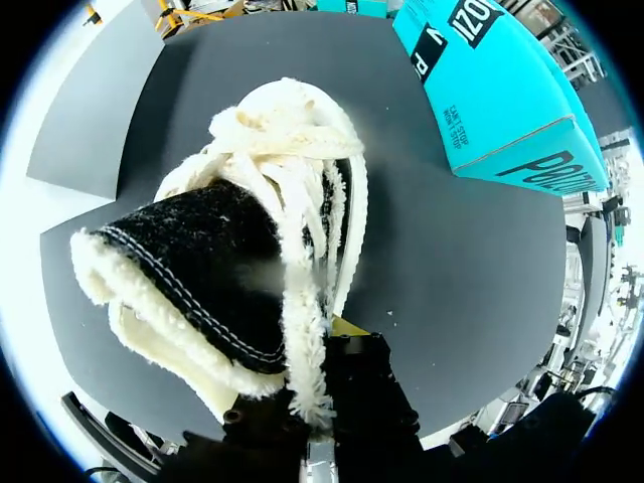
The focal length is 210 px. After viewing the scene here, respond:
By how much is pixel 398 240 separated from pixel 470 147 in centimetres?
11.8

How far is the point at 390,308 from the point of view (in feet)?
0.593

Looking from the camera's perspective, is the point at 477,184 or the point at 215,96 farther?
the point at 477,184

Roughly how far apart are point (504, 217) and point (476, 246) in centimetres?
7.3

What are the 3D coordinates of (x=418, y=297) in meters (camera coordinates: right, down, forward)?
(0.090, 0.056, 0.184)

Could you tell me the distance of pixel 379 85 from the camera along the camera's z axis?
189 mm

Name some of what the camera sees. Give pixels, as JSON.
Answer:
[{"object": "grey slab", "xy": [102, 91]}, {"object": "black tongue", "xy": [216, 253]}]

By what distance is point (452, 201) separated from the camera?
191 mm

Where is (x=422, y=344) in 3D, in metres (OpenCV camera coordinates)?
(0.102, 0.109, 0.182)

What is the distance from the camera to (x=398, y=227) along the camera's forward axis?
0.604 feet

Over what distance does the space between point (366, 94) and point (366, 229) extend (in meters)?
0.149

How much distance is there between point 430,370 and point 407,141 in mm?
250

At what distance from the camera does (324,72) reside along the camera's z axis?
7.24 inches

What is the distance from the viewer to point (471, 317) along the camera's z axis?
190mm

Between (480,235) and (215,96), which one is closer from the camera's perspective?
(215,96)

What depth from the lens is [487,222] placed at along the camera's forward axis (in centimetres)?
19.6

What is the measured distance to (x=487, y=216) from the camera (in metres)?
0.196
